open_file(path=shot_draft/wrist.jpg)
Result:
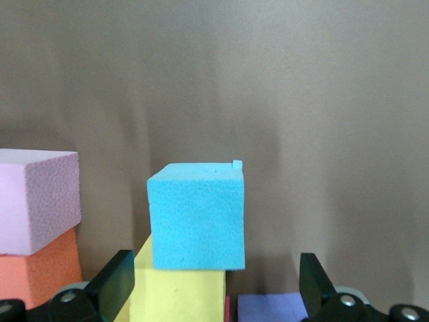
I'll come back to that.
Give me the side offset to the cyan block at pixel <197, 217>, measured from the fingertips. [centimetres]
1.1 centimetres to the left, roughly.

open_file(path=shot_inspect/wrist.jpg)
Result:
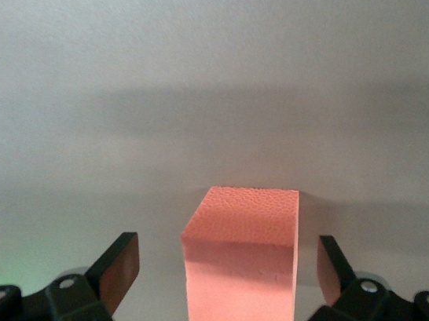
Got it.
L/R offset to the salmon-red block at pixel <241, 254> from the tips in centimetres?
Approximately 0.7 centimetres to the right.

